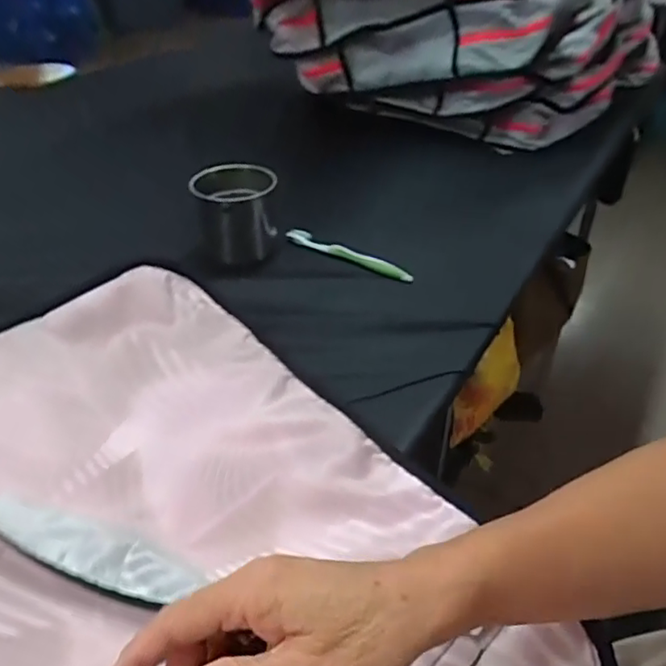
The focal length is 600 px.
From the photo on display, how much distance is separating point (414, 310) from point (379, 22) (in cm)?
57.6

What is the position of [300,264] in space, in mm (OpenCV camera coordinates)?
(-41, -86, 754)

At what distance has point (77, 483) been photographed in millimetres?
427

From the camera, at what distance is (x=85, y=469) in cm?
43.6

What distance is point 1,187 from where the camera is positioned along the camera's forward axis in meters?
0.947

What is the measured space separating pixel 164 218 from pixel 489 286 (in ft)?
2.466

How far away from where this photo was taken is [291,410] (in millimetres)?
483

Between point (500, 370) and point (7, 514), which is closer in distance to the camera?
point (7, 514)

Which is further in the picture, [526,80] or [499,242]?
[499,242]

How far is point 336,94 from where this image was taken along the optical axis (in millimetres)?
1237

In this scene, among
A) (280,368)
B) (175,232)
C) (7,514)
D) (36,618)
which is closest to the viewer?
(36,618)

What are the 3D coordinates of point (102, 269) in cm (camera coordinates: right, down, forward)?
(-30.0, -8.2, 77.8)

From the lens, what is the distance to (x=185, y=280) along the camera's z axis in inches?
22.40

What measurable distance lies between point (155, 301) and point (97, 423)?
0.418ft

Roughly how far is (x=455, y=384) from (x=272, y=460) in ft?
0.714

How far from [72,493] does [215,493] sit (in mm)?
99

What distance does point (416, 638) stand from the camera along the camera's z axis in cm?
25.7

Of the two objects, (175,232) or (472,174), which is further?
(472,174)

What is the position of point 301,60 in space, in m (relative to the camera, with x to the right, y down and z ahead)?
(-0.061, -0.536, 1.172)

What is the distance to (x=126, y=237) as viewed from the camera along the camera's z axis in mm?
771

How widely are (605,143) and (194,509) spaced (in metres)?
1.036

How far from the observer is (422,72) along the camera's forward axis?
1138mm

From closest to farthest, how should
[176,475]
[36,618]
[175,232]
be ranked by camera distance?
[36,618], [176,475], [175,232]
